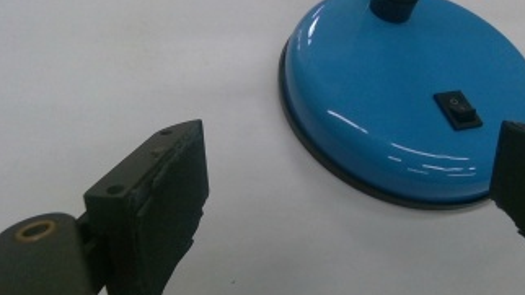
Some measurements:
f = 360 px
From this vantage point, how far off is the black rocker switch at (x=457, y=110)? (in cm) 16.1
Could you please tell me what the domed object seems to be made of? It seems to be made of glossy painted metal or a shiny hard plastic.
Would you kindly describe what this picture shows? A glossy blue domed object with a black switch and a dark post on top sits on a pale surface, with black gripper fingers at the left and right edges.
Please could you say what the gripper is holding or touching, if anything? Nothing, as far as can be seen.
